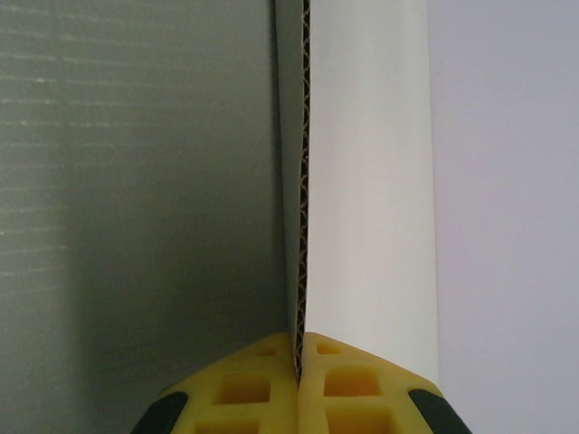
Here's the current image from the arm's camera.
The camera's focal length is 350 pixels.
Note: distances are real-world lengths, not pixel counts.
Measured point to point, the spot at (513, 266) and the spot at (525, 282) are 0.9 inches apart.
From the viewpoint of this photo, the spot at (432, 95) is 18.2 inches away.
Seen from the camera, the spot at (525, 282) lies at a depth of 16.3 inches.
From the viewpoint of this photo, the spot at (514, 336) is 16.8 inches away.
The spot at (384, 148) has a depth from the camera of 14.5 inches.
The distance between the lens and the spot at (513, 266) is 16.6 inches.
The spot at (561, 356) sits 15.7 inches from the camera.
